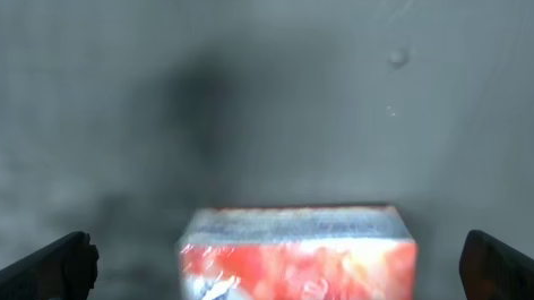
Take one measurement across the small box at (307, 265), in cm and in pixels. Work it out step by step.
Actual size ≈ 7.4 cm
Edge pixels: (181, 265), (414, 265)
Size in pixels = 414 − 181 = 233 px
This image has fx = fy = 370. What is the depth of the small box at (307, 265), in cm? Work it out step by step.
Distance from the camera = focal length × actual size / size in pixels = 370 × 7.4 / 233 = 11.8 cm
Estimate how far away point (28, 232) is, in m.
0.144
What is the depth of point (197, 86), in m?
0.128
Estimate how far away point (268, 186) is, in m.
0.135
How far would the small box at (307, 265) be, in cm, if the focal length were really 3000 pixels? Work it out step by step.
Distance from the camera = focal length × actual size / size in pixels = 3000 × 7.4 / 233 = 95.3 cm
